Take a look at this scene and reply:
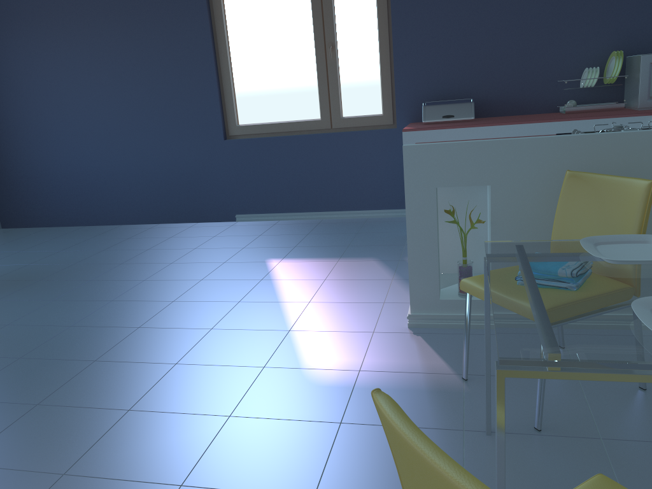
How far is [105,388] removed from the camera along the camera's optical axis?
7.19 ft

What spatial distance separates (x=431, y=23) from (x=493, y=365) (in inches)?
116

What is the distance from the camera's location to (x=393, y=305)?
2771 mm

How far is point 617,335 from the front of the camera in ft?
3.21

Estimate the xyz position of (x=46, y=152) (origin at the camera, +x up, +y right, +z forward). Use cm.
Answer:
(85, -259, 525)

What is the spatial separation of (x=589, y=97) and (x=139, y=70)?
142 inches

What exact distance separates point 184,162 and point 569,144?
11.6 feet

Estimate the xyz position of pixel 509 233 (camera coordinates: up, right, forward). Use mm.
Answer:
(46, 748, 2307)

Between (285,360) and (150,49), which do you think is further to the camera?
(150,49)

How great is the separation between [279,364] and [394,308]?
2.36 feet

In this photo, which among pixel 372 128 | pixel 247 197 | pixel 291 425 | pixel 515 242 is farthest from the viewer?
pixel 247 197

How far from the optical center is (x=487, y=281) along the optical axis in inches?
62.0

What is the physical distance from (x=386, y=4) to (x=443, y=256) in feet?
7.88

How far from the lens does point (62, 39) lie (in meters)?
4.90

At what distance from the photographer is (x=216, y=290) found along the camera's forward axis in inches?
127

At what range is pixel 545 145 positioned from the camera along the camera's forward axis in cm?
218

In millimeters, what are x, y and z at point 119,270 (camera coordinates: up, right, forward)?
(-173, -1389, 3797)

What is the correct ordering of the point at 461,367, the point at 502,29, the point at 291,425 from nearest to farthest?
the point at 291,425 → the point at 461,367 → the point at 502,29

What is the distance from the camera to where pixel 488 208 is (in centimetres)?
258

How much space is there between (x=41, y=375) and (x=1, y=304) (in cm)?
120

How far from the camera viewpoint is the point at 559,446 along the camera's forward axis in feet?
5.34

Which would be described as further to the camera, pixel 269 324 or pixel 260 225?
pixel 260 225

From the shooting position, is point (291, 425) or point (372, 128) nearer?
point (291, 425)
